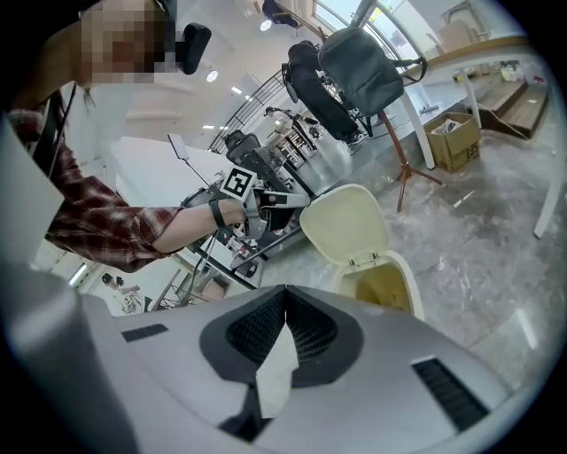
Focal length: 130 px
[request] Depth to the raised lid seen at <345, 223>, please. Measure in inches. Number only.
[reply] 11.8
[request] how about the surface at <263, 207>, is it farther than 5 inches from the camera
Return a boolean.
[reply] True
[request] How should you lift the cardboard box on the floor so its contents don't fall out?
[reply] Keep it level, supporting the bottom
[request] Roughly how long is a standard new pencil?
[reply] About 19 cm
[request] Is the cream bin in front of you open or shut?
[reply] Open, with its lid up
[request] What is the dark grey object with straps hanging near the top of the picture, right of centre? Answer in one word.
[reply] Backpack
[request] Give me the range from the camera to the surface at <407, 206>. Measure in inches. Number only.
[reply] 29.8
